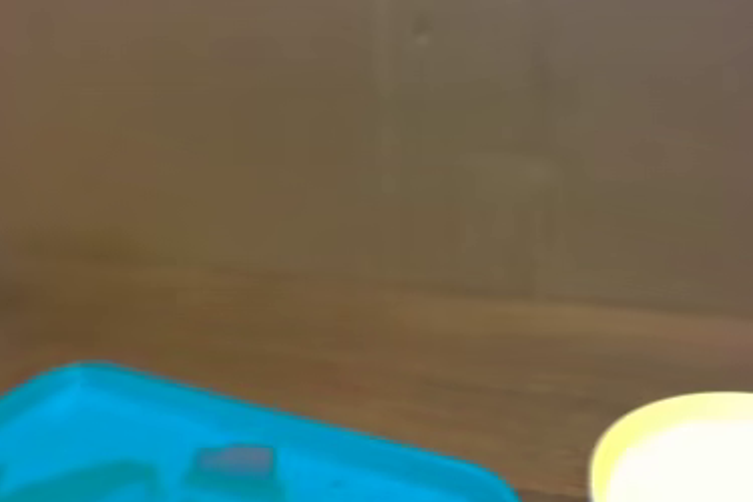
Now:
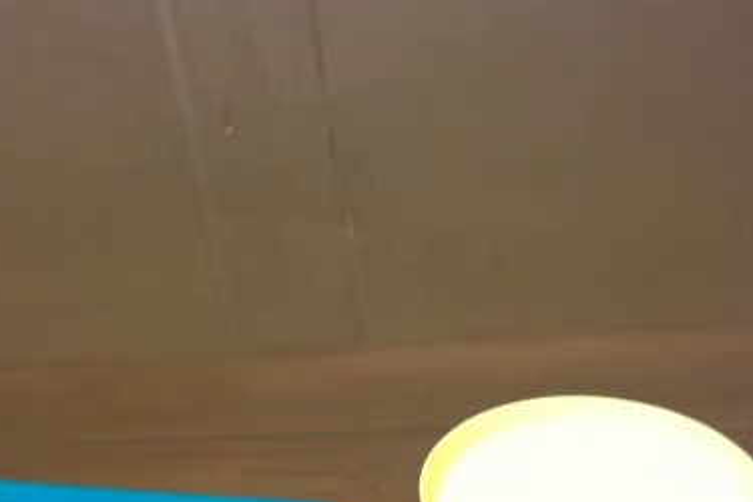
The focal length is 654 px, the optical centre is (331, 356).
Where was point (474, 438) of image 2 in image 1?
[657, 425]
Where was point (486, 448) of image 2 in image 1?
[670, 439]
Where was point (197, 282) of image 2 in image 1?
[362, 203]
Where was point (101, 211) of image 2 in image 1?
[274, 117]
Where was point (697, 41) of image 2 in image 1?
out of view
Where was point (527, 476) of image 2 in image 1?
[715, 480]
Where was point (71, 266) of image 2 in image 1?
[237, 170]
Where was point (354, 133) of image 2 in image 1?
[567, 55]
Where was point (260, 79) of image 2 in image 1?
out of view
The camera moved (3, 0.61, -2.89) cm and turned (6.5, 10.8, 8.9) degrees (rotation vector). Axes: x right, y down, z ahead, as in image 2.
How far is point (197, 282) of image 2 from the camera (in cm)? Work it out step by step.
Same point in image 1: (362, 203)
Lens distortion: small
Corrected for the turn = (362, 203) rotated by (-6.5, -10.8, -8.9) degrees = (221, 285)
Disparity in x = 221 − 197 = 24 px
Pixels from centre = 221 − 331 = -110 px
Depth = (focal length × move right − pixels from centre × move ahead) / disparity = (654 × 3 − (-110) × (-2.89)) / 24 = (1962 − 317.9) / 24 = 1644.1 / 24 = 68.5 cm
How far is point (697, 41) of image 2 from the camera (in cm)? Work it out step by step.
Same point in image 1: out of view, so can't triangulate
Depth by eye ≈ 47.9 cm
